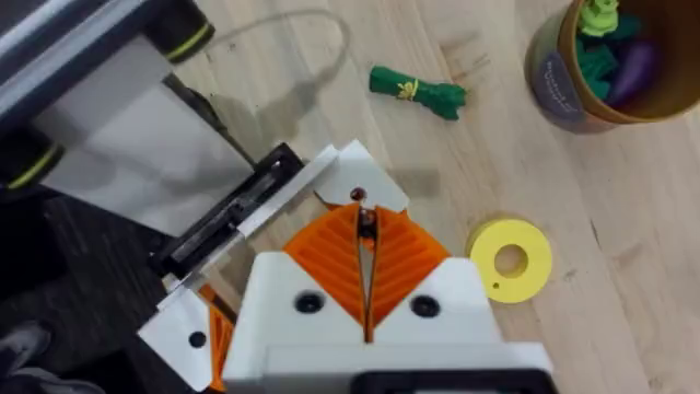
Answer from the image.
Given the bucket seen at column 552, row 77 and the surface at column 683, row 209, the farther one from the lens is the surface at column 683, row 209.
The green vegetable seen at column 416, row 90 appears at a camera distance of 39.9 centimeters.
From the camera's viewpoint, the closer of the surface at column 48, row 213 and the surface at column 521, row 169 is the surface at column 521, row 169.
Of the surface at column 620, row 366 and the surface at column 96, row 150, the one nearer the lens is the surface at column 96, row 150.
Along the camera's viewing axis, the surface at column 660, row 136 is 44.0 centimeters out.
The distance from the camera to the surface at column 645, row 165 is 44.0 centimeters.
